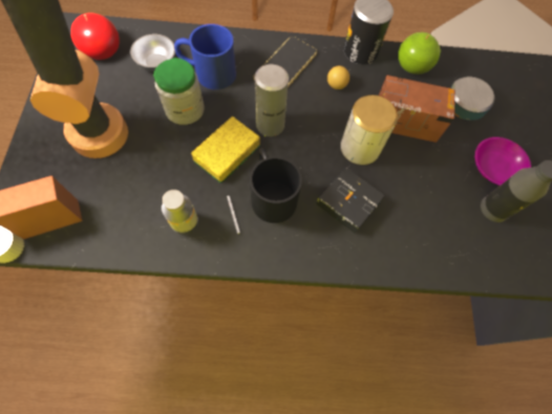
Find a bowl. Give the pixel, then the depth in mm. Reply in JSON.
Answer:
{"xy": [152, 50], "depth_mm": 788}

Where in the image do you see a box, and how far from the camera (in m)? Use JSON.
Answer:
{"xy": [34, 208], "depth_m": 0.566}

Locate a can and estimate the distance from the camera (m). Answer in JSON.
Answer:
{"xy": [367, 28], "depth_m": 0.717}

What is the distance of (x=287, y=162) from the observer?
0.61 metres

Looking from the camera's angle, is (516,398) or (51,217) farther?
(516,398)

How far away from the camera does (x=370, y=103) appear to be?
0.63 metres

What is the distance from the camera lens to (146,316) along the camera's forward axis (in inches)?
54.01

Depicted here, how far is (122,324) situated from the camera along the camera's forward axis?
1358 millimetres

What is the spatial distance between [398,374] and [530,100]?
0.97 meters

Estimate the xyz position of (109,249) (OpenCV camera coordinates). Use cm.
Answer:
(-26.8, 7.0, 62.7)

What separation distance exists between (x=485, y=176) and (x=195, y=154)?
1.688 ft

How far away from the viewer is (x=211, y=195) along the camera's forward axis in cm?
67.2

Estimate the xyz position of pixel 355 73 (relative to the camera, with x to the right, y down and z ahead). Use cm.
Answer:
(16.4, -27.5, 79.2)

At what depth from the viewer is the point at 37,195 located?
568mm

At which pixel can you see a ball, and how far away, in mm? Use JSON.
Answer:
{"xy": [338, 78], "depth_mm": 739}

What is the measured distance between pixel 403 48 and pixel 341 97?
0.15 meters

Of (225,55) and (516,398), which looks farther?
(516,398)

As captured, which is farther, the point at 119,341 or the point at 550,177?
the point at 119,341

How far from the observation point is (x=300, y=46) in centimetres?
80.5

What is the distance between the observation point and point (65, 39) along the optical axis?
501 millimetres

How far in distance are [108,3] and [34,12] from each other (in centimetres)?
181.5
